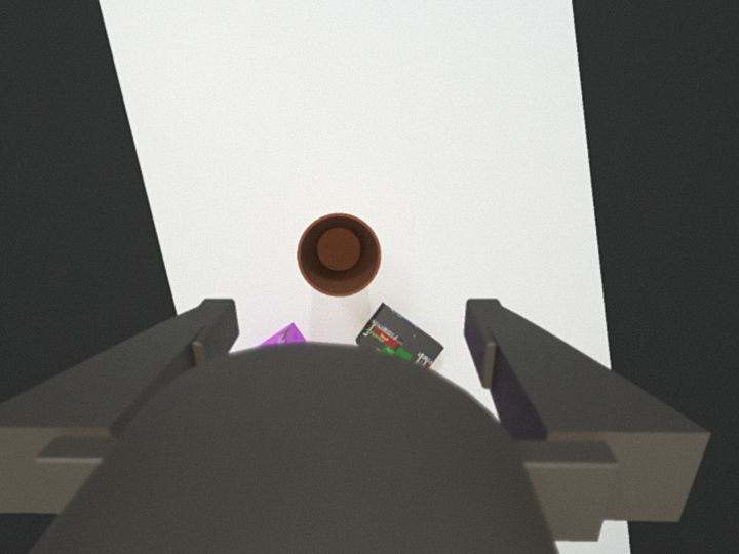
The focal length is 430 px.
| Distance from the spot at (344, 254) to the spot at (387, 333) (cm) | 10 |
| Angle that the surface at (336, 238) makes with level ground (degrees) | 0 |
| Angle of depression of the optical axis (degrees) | 82 |
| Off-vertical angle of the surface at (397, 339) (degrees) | 90 |
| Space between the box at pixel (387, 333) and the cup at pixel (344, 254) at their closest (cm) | 5 |
